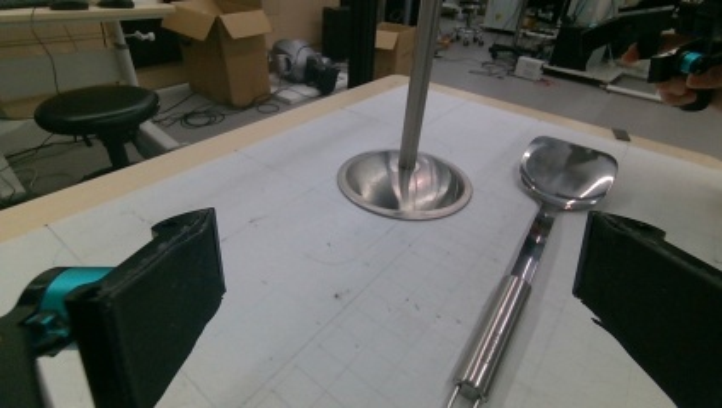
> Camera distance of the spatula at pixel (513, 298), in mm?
Approximately 270 mm.
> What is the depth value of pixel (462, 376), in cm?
Approximately 22.5 cm.
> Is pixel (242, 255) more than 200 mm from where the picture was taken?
Yes.
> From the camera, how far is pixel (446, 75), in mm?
Approximately 3184 mm.
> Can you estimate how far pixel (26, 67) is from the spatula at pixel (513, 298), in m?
Approximately 2.147 m.
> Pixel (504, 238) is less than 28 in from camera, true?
Yes.
